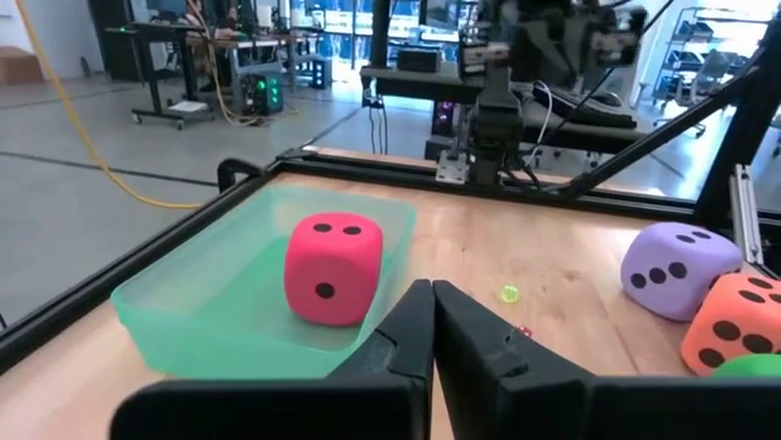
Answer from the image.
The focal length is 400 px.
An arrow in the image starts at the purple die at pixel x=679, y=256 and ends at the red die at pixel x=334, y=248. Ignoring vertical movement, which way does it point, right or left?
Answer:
left
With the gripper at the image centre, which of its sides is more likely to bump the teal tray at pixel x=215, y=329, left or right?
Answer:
left
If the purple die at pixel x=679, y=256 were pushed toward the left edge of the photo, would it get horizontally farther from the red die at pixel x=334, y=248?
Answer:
no
